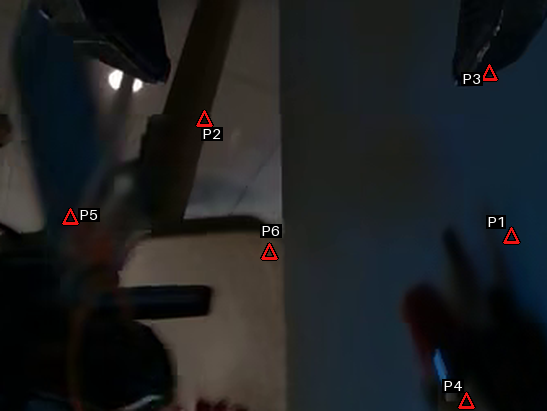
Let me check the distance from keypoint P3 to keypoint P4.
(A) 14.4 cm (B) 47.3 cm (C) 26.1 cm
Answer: A
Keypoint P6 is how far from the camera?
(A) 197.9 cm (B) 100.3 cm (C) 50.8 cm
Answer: C
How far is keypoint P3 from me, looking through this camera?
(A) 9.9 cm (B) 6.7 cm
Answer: A
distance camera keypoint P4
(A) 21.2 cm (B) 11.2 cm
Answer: A
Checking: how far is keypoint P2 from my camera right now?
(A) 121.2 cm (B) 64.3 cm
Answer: B
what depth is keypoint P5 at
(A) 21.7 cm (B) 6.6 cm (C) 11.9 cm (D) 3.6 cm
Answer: A
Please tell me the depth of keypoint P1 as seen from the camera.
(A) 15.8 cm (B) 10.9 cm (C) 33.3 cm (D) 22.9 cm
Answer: D
